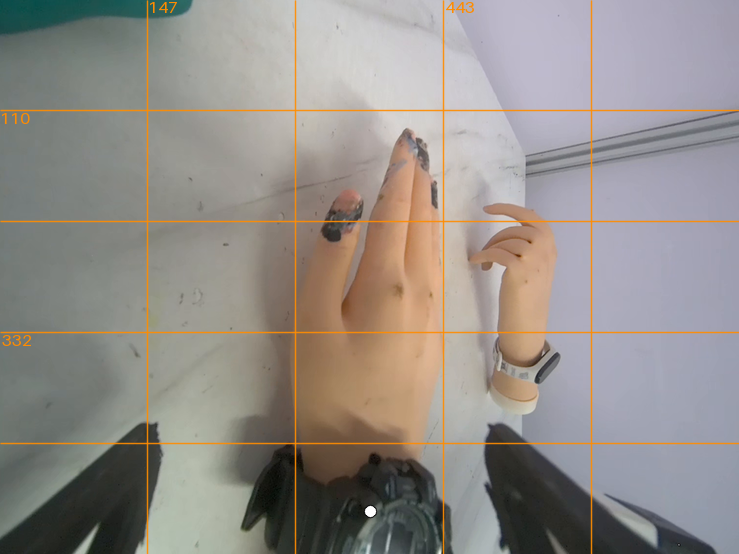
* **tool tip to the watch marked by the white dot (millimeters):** 42
